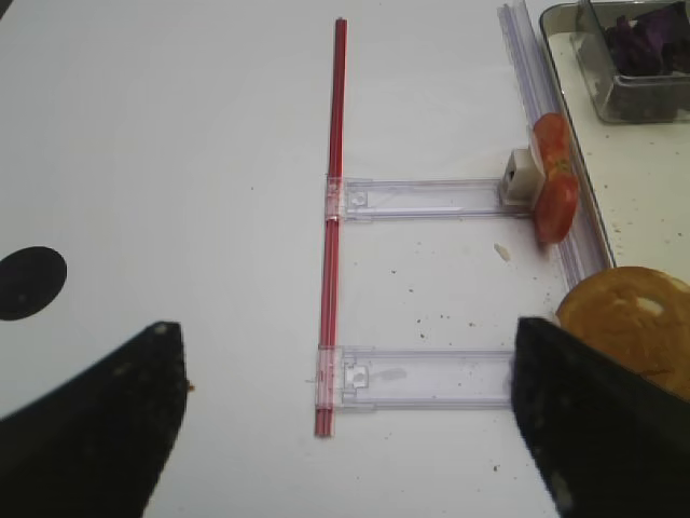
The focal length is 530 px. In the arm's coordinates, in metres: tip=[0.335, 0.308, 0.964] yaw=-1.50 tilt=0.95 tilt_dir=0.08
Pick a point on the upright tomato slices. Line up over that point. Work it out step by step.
Upright tomato slices: pixel (552, 183)
Spot straight below the gripper: (353, 490)
Offset right in the picture ≈ 0.135 m
Offset up in the picture ≈ 0.175 m
Picture right, in the arm's axes = (cos(yaw), sin(yaw)) = (cos(-1.50), sin(-1.50)) = (0.071, -0.997)
Picture up, in the arm's axes = (-sin(yaw), cos(yaw)) = (0.997, 0.071)
Move = offset right · picture right + offset up · picture up = 0.135 · (0.071, -0.997) + 0.175 · (0.997, 0.071) = (0.184, -0.122) m
Target = tip + move = (0.335, 0.308) + (0.184, -0.122) = (0.519, 0.186) m
Distance to move = √(0.184² + (-0.122)²) = 0.221 m
Already lined up (within 0.02 m)? 0.221 ≥ 0.02, so no
